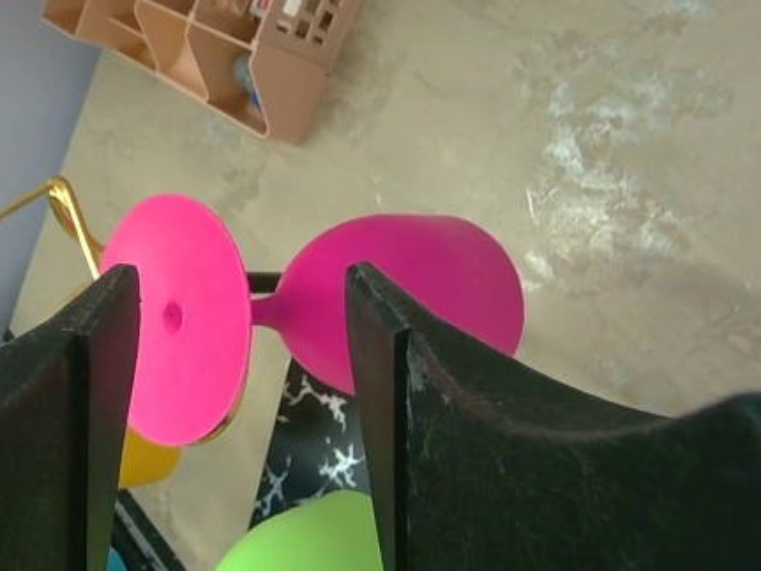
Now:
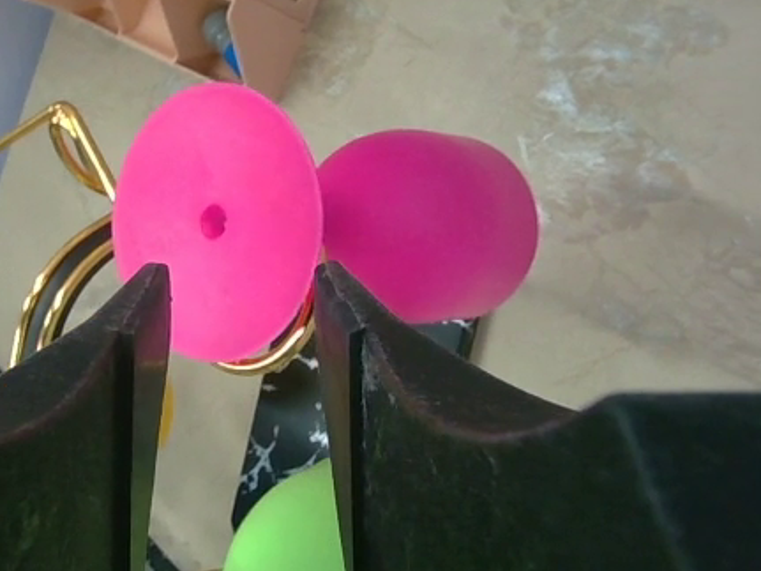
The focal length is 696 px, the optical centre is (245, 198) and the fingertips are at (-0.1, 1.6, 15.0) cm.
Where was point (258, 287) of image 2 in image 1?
[206, 378]
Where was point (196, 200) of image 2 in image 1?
[159, 296]
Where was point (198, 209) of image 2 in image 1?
[161, 305]
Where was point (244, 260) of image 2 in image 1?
[196, 354]
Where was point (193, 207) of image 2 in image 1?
[157, 303]
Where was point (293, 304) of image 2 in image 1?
[231, 396]
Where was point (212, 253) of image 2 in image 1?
[171, 345]
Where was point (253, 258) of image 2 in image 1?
[203, 353]
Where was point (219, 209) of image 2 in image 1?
[177, 307]
